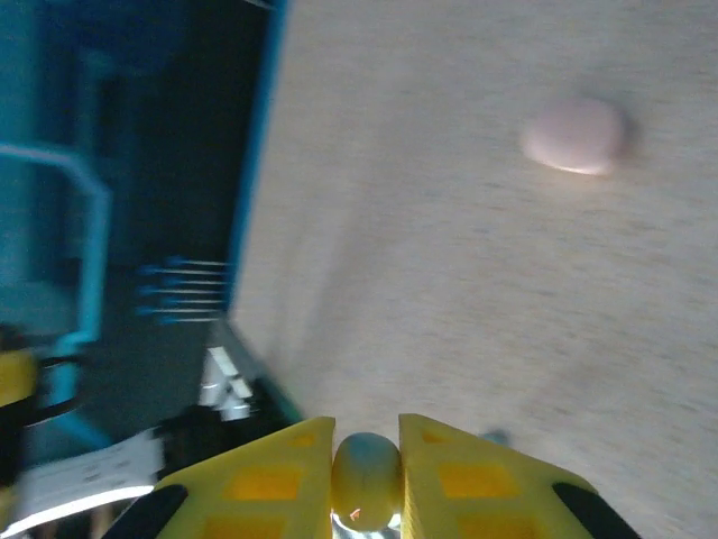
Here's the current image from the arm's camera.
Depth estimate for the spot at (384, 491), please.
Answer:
8.2 centimetres.
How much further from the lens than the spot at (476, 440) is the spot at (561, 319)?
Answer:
20.3 centimetres.
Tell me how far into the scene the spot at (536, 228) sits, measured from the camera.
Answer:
29.8 centimetres.
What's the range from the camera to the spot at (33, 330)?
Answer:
66.6 centimetres.
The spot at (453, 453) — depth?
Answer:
7.2 centimetres.
